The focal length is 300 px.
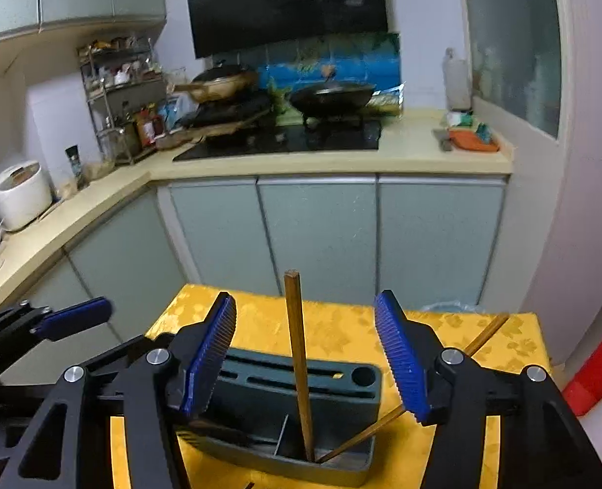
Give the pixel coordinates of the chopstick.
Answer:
(297, 364)

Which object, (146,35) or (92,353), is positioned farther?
(146,35)

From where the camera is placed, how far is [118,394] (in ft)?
0.22

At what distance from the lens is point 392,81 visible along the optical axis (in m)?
1.10

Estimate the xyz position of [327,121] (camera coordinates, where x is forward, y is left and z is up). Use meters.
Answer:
(1.073, -0.098, 0.464)

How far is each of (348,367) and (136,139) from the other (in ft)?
4.37

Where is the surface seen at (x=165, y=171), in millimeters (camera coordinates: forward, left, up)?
(967, 479, 249)

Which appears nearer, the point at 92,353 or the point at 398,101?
the point at 92,353

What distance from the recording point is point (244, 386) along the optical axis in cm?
21.4

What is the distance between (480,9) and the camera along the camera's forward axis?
2.201ft

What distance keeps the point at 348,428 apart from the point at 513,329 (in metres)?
0.33

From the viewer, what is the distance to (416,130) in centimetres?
98.0

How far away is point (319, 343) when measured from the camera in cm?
43.4

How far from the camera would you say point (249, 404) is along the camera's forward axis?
0.23m

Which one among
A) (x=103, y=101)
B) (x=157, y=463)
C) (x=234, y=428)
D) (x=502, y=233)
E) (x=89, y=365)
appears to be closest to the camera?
(x=157, y=463)

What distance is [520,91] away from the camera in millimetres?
552

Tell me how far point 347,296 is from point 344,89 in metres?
0.71

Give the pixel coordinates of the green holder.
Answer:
[353, 457]

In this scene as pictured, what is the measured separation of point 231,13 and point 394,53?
2.318 feet
